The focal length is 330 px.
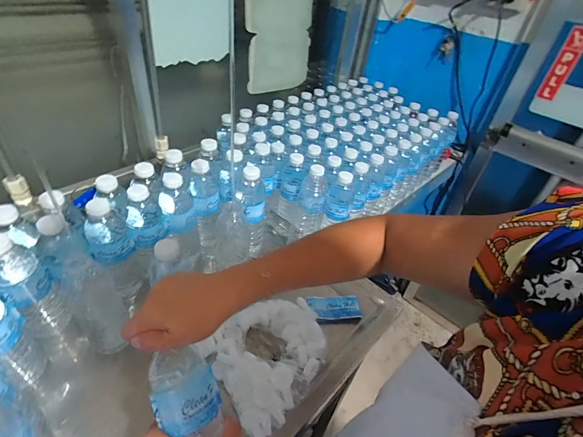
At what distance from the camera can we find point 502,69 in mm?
1096

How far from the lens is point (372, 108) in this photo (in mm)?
1030

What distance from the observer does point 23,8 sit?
703mm

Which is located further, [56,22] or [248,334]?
[56,22]

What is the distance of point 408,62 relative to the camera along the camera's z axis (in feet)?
4.093

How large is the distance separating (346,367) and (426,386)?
13.17 inches

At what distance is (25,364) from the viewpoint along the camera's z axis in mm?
494

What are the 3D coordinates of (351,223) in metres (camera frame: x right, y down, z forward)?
(0.075, 0.006, 0.413)

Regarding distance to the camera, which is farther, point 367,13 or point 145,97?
point 367,13

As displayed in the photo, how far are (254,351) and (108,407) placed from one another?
0.224 meters

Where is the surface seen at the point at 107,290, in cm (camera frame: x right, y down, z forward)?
(-25.8, 10.1, 46.3)

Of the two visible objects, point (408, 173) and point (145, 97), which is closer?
point (145, 97)

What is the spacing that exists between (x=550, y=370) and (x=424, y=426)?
0.104m

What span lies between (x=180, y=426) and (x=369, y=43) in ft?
4.163

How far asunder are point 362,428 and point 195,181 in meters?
0.507

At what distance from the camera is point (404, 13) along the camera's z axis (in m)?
1.061

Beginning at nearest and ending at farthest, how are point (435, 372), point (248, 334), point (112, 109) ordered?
point (435, 372) → point (248, 334) → point (112, 109)

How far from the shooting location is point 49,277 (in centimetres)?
48.7

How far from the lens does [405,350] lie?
146.9 cm

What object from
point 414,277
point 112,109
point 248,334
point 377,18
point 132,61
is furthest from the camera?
point 377,18

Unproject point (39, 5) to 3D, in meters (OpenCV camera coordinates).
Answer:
(-0.550, -0.466, 0.721)

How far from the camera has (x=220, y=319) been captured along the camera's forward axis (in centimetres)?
35.2

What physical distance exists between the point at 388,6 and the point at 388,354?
50.94 inches
